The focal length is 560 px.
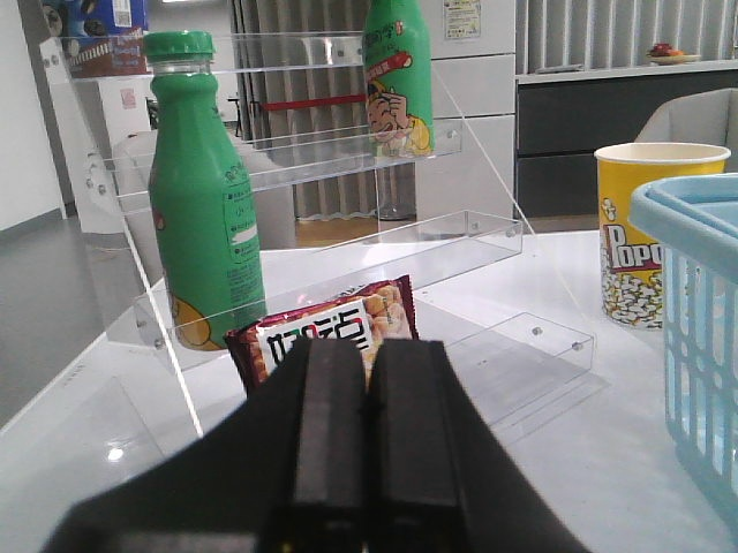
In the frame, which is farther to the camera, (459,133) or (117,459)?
(459,133)

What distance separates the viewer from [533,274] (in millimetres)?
759

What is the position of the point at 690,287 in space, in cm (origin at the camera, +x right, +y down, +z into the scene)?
(19.0, 2.2, 33.8)

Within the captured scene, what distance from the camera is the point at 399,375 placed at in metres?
0.099

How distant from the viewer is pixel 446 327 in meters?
0.628

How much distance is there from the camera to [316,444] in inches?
3.20

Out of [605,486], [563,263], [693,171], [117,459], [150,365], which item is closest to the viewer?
[605,486]

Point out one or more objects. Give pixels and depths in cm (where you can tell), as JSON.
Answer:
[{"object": "green bottle", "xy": [202, 196], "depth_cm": 35.5}, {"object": "snack bag", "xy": [336, 334]}]

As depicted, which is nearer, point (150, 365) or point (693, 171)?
point (693, 171)

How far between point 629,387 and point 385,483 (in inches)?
18.87

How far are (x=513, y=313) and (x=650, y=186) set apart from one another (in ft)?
0.969

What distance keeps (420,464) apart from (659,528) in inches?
13.51

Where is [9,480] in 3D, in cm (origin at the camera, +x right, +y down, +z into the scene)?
(-26.8, 17.1, 42.3)

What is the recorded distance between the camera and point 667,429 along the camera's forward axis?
1.350 feet

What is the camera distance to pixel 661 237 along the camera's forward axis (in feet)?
1.062

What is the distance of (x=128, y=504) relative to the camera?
64 mm

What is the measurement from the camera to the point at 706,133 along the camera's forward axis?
1.533m

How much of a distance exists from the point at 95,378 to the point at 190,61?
14.49 inches
